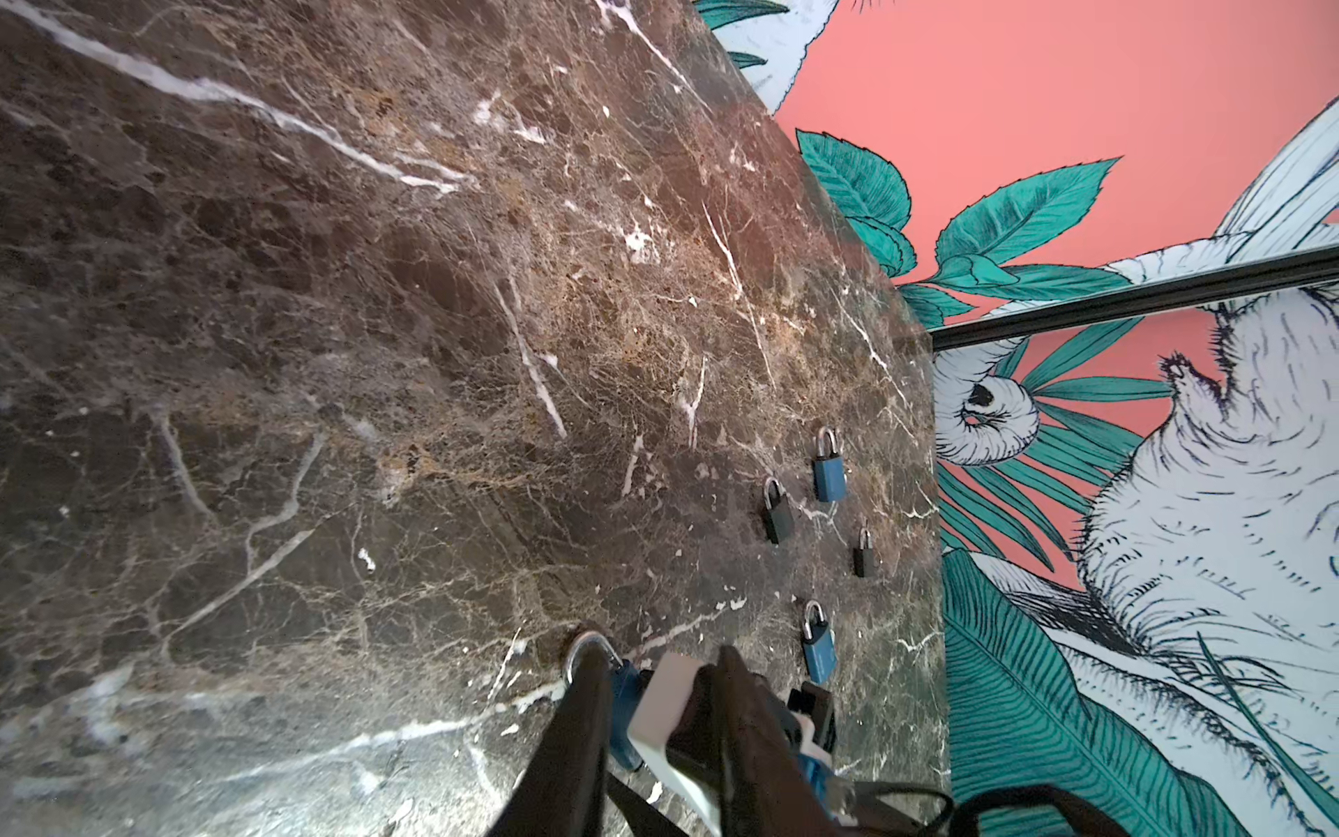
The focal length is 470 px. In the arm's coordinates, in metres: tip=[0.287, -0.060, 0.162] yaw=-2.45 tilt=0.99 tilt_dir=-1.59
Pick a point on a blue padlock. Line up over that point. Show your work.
Blue padlock: pixel (828, 475)
Going straight down, the gripper lands at: (393, 593)
Gap right in the picture ≈ 0.385 m
Gap up in the picture ≈ 0.067 m
Picture right, in the arm's axes = (cos(yaw), sin(yaw)) = (cos(-2.45), sin(-2.45)) = (-0.770, -0.638)
Picture up, in the arm's axes = (-sin(yaw), cos(yaw)) = (0.638, -0.770)
Move = gap right × picture right + gap up × picture up = 0.385 × (-0.770, -0.638) + 0.067 × (0.638, -0.770) = (-0.254, -0.297) m
New position = tip + move = (0.287, -0.060) + (-0.254, -0.297) = (0.033, -0.357) m
Length of the move = √((-0.254)² + (-0.297)²) = 0.391 m
Lined up before moving (within 0.02 m)? 0.391 ≥ 0.02, so no
